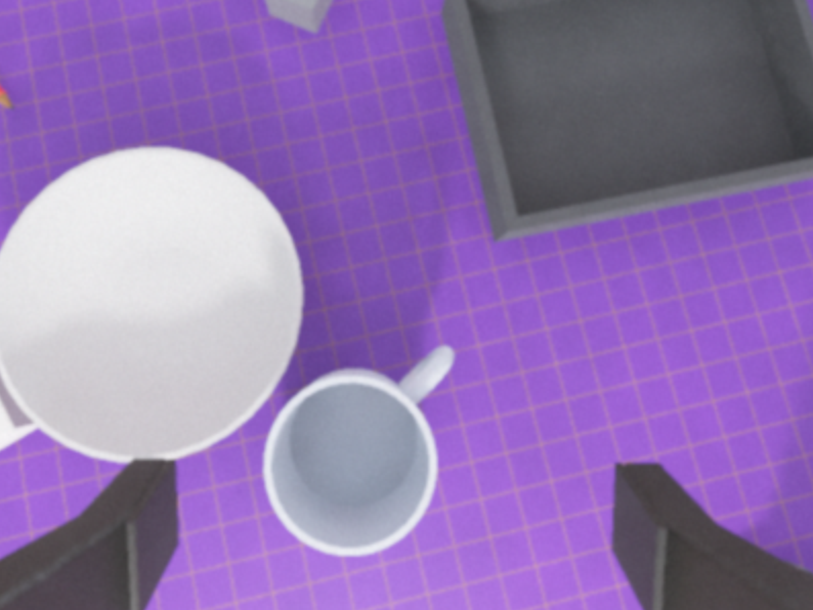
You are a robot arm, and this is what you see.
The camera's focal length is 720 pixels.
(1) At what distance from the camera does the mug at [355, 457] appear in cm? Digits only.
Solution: 45.1
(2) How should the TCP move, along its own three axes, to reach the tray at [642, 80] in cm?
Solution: right 17.1, up 11.8, forward 35.3
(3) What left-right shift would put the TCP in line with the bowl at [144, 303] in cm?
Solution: left 16.2
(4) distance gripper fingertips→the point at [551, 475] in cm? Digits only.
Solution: 32.3
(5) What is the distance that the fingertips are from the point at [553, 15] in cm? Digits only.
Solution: 41.5
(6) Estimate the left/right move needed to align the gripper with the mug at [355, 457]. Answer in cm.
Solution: left 2.4
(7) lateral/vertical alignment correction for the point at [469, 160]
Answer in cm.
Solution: right 5.2, up 6.3
